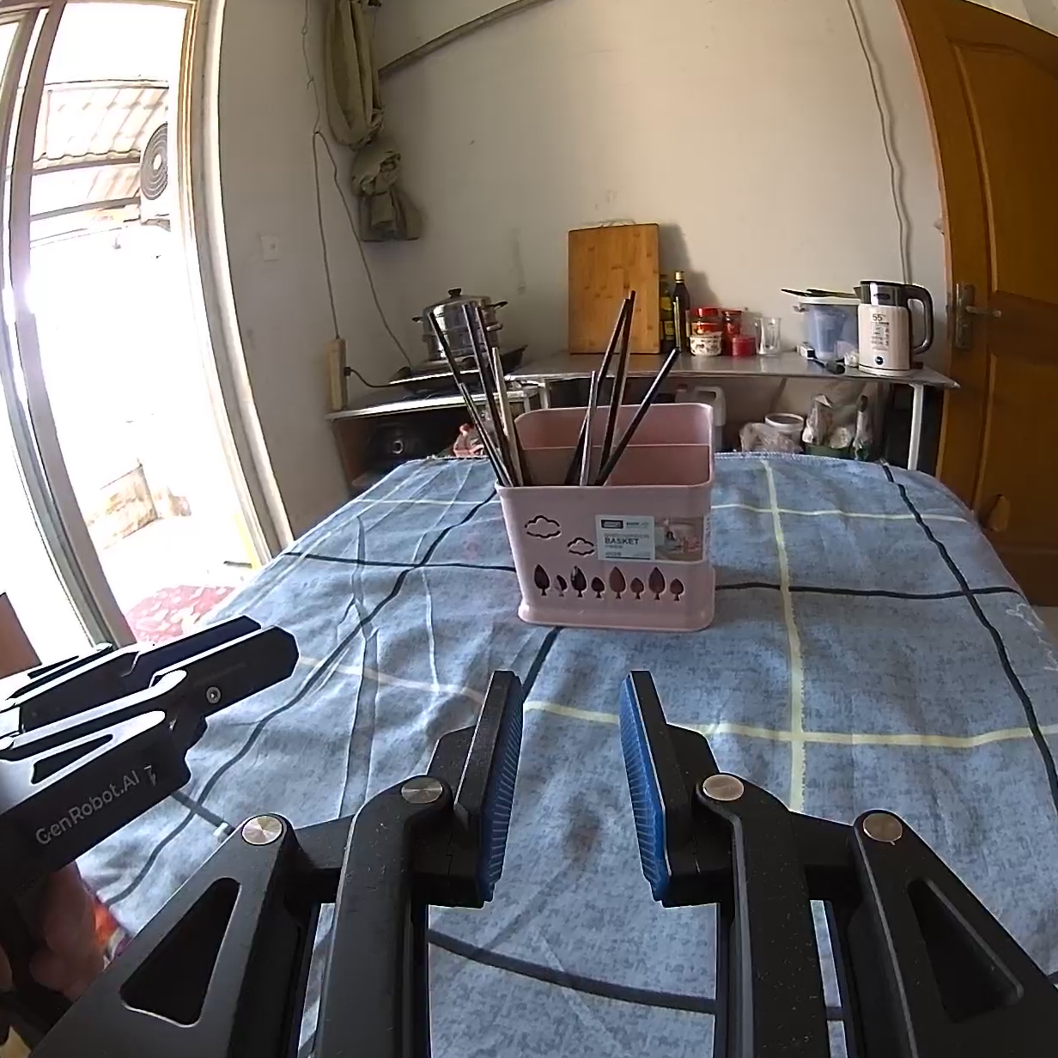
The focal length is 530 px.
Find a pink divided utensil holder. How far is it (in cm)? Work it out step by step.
Location: (615, 555)
Edges: (504, 518), (709, 517)
Size in pixels = √((709 - 504)² + (518 - 517)²) = 205 px
True size ≈ 13.9 cm
Distance from the camera = focal length × true size / size in pixels = 530 × 13.9 / 205 = 35.9 cm
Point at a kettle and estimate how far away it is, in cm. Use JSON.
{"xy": [887, 349], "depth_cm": 104.3}
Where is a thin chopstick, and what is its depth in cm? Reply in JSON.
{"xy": [615, 450], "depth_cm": 36.4}
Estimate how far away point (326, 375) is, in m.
1.523
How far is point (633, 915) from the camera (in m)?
0.189
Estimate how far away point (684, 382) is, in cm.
156.8
